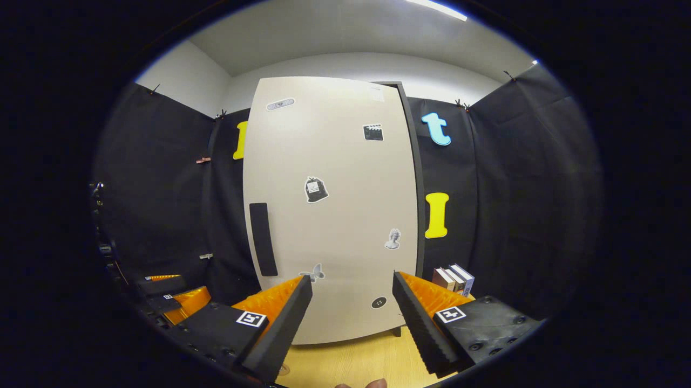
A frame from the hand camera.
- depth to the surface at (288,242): 30.4 centimeters.
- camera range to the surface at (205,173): 73.8 centimeters.
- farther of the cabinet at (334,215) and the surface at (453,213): The surface at (453,213).
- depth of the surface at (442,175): 94.1 centimeters.
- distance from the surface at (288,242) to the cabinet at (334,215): 10.8 centimeters.
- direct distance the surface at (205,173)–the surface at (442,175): 142.5 centimeters.
